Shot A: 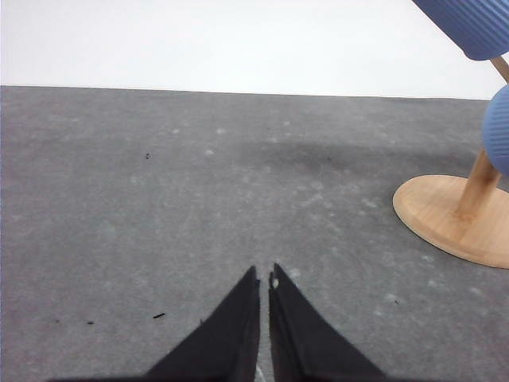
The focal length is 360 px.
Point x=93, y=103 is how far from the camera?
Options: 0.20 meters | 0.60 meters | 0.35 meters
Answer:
0.60 meters
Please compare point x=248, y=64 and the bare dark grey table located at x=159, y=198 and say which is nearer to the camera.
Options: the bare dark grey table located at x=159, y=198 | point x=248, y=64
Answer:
the bare dark grey table located at x=159, y=198
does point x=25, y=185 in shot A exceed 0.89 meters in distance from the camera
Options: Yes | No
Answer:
No
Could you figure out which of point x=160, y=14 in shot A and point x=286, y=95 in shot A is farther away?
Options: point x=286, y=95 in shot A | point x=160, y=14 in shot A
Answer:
point x=286, y=95 in shot A
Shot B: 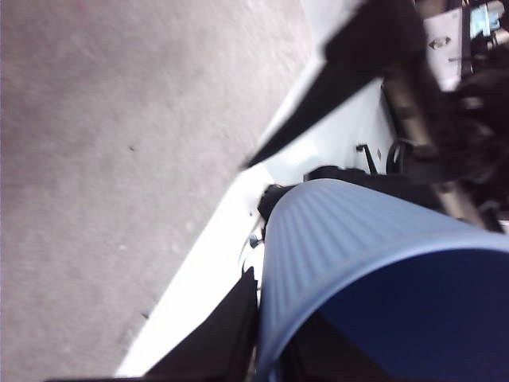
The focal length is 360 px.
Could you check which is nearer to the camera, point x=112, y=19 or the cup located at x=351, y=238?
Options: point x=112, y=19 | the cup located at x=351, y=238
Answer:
the cup located at x=351, y=238
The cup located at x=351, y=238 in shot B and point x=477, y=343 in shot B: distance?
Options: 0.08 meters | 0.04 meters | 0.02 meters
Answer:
0.08 meters
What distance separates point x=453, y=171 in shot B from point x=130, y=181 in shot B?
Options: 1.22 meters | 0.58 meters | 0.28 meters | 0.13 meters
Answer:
0.28 meters
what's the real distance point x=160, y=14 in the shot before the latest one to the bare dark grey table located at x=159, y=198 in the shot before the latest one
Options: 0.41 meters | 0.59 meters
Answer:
0.41 meters
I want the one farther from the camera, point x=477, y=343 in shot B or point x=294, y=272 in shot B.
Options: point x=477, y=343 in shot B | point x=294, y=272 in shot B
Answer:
point x=477, y=343 in shot B
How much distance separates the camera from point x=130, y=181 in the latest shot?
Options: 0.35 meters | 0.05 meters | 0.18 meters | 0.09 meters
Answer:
0.35 meters
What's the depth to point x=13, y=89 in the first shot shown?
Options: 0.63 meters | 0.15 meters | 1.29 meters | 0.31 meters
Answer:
0.63 meters
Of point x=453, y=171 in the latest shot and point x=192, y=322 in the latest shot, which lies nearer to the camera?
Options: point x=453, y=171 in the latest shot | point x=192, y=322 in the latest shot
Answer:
point x=453, y=171 in the latest shot
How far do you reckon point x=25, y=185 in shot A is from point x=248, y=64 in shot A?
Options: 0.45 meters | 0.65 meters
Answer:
0.45 meters
